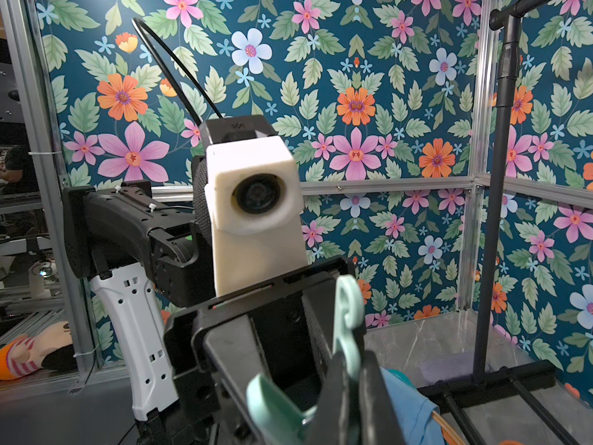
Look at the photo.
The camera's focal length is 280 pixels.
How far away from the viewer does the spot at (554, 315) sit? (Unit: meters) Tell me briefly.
Measured from the camera, the spot at (554, 315) is 0.557 meters away.
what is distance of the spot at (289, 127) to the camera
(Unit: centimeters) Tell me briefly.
The spot at (289, 127) has a depth from the camera of 68.9 centimeters.
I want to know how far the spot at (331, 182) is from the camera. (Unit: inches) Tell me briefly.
The distance from the camera to the spot at (331, 182) is 28.2 inches.
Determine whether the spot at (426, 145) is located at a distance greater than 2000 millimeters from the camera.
No
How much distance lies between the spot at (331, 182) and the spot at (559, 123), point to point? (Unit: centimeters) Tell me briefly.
The spot at (559, 123) lies at a distance from the spot at (331, 182) of about 52.1 centimeters.
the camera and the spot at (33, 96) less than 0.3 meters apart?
No
